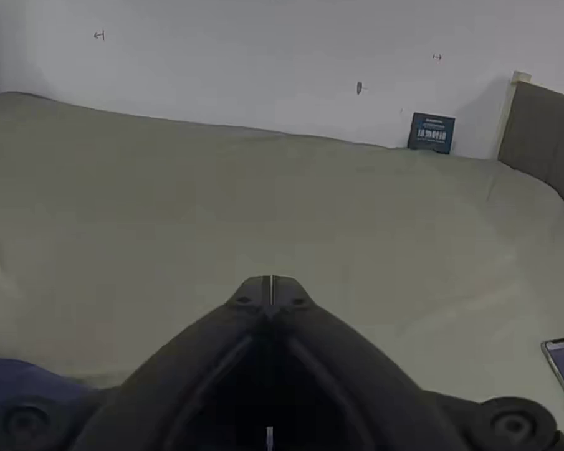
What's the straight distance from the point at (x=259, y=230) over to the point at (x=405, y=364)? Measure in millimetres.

336

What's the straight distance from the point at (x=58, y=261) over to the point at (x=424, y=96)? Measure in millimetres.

1208

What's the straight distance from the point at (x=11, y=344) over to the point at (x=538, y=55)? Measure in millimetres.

1696

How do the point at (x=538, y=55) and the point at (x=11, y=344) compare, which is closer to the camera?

point at (x=11, y=344)

